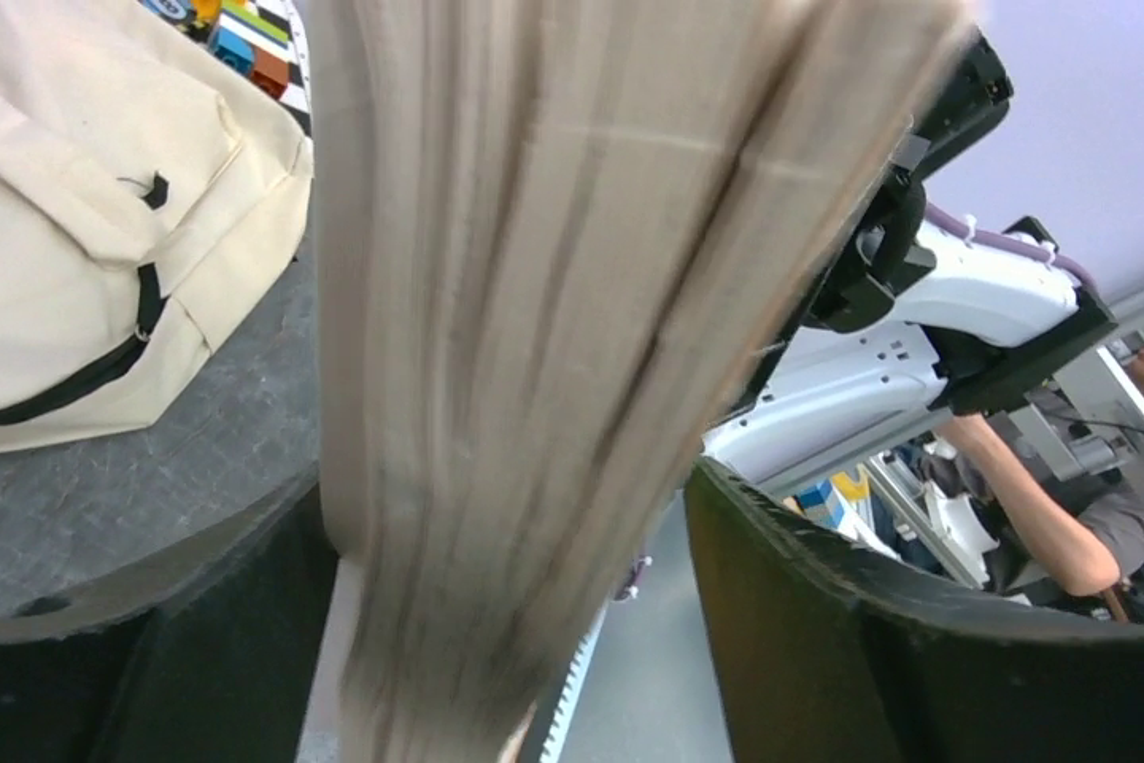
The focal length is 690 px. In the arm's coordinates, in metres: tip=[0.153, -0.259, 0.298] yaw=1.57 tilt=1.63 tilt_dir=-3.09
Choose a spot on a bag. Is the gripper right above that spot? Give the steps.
Bag: at (77, 182)
Going straight down, the gripper lands: below the picture
Error right in the picture: about -0.140 m
Error up in the picture: about 0.244 m
Picture right, in the arm's axes = (cos(yaw), sin(yaw)) = (cos(1.57), sin(1.57)) = (0.001, 1.000)
Picture up, in the arm's axes = (-sin(yaw), cos(yaw)) = (-1.000, 0.001)
Move = error right * picture right + error up * picture up = -0.140 * (0.001, 1.000) + 0.244 * (-1.000, 0.001) = (-0.244, -0.140) m
New position = tip + move = (0.153, -0.259) + (-0.244, -0.140) = (-0.091, -0.399) m
Length of the move = sqrt((-0.244)^2 + (-0.140)^2) = 0.281 m
Lined up (within 0.02 m)? 0.281 >= 0.02, so no
